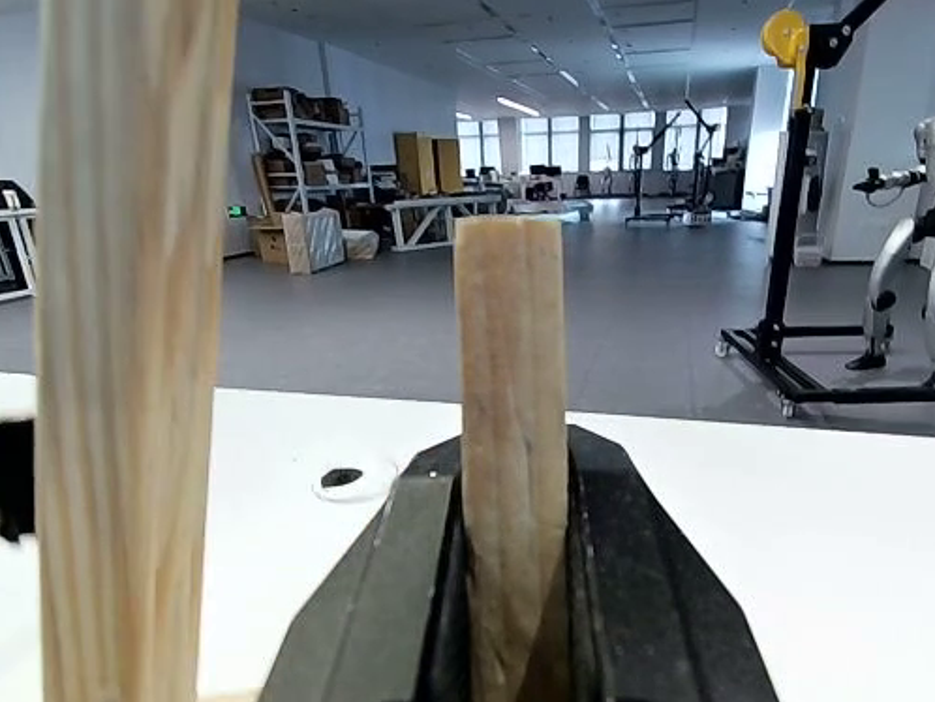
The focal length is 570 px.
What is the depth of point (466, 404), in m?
0.070
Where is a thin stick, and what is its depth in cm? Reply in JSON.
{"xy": [509, 256], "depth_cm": 6.9}
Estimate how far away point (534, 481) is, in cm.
6.9
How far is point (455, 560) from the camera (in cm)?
6.7
